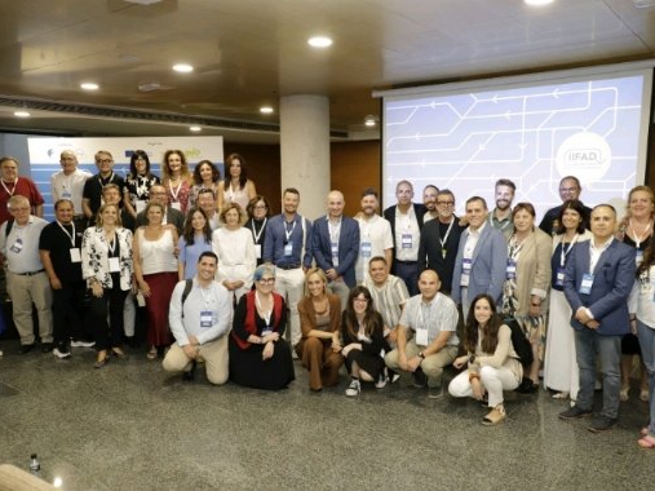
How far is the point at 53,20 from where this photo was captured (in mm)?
3974

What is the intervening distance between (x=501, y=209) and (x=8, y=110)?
740 cm

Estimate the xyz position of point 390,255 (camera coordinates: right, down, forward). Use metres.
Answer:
(0.63, 0.10, 5.01)

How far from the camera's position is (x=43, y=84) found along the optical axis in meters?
6.65

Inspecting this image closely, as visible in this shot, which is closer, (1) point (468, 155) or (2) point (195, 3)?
(2) point (195, 3)

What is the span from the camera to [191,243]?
4955 millimetres

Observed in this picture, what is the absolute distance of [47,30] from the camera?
4.26 meters

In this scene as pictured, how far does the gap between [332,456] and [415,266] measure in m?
2.30

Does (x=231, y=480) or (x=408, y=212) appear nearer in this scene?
(x=231, y=480)

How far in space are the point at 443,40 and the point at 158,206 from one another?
3.06 m

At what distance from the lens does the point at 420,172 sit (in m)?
6.83

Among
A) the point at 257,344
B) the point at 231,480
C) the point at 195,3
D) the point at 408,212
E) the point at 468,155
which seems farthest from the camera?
the point at 468,155

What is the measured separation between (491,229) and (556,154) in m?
2.33

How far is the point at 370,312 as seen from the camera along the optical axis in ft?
13.9

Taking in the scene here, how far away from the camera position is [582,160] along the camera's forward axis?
561cm

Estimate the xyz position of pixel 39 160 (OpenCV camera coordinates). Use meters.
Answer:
(-4.18, -1.23, 7.56)

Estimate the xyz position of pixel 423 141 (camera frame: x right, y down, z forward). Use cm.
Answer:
(127, -138, 675)

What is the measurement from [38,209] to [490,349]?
527 cm

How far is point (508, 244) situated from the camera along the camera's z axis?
410cm

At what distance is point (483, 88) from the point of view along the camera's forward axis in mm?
6176

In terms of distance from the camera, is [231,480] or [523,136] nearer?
[231,480]

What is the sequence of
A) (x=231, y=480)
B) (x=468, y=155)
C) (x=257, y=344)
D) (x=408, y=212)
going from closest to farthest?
(x=231, y=480) → (x=257, y=344) → (x=408, y=212) → (x=468, y=155)

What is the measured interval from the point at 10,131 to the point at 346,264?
9177 mm
